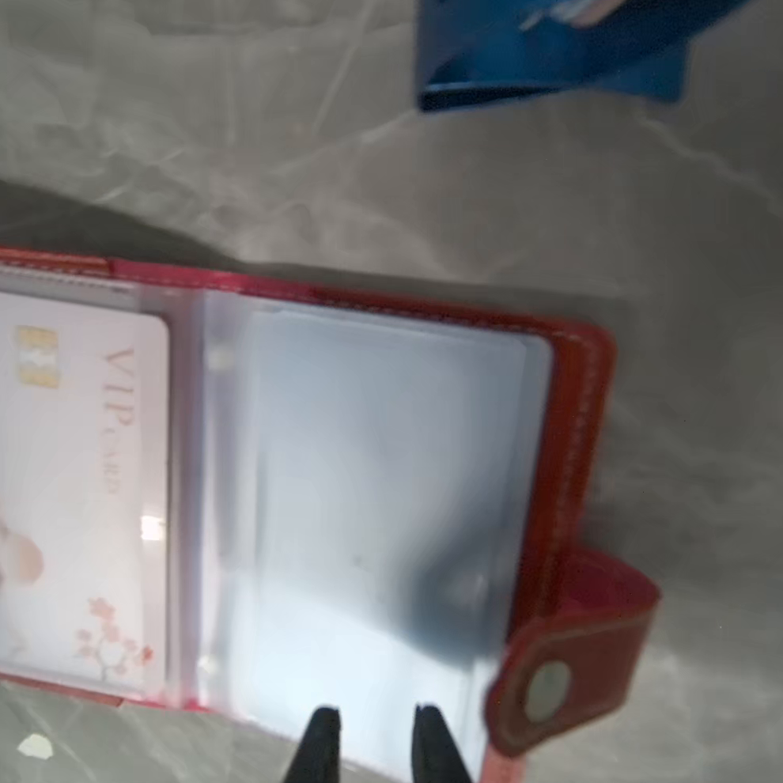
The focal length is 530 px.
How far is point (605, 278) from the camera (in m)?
0.098
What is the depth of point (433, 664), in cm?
11.3
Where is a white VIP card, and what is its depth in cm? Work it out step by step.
Pixel: (38, 391)
Edges: (36, 297), (36, 678)
Size in pixels = 678 - 297 = 381 px
True size ≈ 8.7 cm
Depth = focal length × true size / size in pixels = 530 × 8.7 / 381 = 12.1 cm
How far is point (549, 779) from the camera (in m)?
0.126
